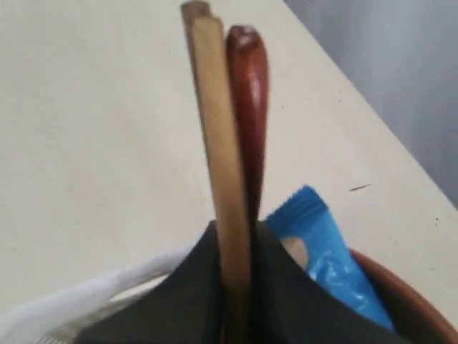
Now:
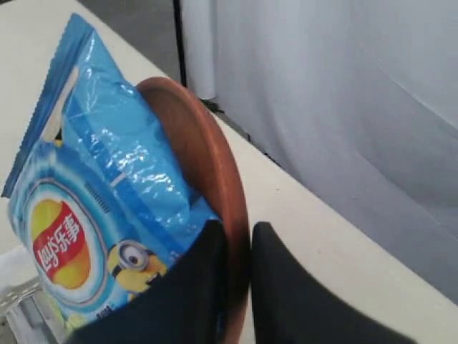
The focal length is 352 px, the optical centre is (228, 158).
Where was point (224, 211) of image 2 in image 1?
moved
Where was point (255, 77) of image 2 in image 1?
[334, 42]
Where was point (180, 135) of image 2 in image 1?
moved
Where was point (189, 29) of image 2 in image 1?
out of view
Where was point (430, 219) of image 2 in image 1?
out of view
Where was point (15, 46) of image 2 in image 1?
out of view
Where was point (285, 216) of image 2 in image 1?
[455, 264]
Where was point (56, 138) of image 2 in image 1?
moved
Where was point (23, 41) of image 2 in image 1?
out of view
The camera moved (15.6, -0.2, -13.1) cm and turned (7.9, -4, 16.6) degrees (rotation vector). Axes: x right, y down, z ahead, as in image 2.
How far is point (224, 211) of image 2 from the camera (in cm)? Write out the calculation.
In image 1: it moved, so can't triangulate
Estimated depth ≈ 11.2 cm
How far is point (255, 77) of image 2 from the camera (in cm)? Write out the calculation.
In image 1: (334, 42)
Lens distortion: small
With the camera's turn undone = (334, 42) rotated by (-7.9, 4, -16.6) degrees = (326, 63)
Disparity in x = 326 − 255 = 71 px
Pixels from centre = 326 − 228 = 98 px
Depth = (focal length × move right − pixels from centre × move ahead) ÷ disparity = (352 × 15.6 − 98 × (-13.1)) ÷ 71 = (5491.2 − (-1283.8)) ÷ 71 = 6775 ÷ 71 = 95.4 cm
